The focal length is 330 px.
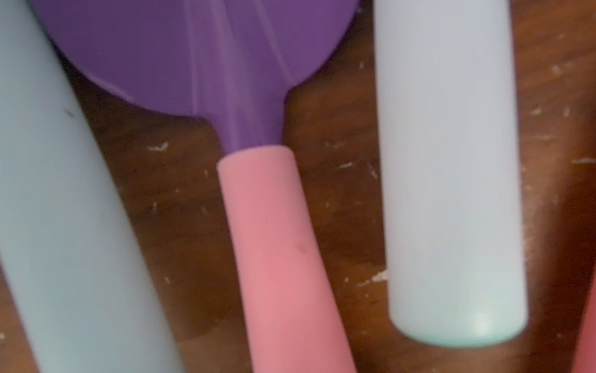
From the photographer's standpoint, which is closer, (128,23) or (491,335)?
(491,335)

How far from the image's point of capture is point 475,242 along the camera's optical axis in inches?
2.38

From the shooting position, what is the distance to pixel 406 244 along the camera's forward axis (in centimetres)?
6.7

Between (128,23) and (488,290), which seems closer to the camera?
(488,290)

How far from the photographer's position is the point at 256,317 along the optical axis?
0.070 meters

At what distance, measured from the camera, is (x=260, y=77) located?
0.079 metres

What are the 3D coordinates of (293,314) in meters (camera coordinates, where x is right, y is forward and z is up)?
(-0.001, 0.067, -0.025)

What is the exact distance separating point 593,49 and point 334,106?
0.059m

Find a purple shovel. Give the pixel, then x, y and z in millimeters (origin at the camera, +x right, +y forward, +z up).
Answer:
[282,278], at (-3, 68, -18)

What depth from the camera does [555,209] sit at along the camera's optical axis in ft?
0.251

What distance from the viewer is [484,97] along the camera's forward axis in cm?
6.2

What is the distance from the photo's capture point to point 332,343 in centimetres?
6.8

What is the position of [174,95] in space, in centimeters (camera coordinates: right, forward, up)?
(-2.8, 8.4, 1.9)

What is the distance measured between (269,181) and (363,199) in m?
0.026

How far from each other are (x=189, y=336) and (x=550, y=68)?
11.3cm

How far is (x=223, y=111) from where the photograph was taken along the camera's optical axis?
3.12 inches

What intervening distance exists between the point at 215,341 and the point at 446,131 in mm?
81
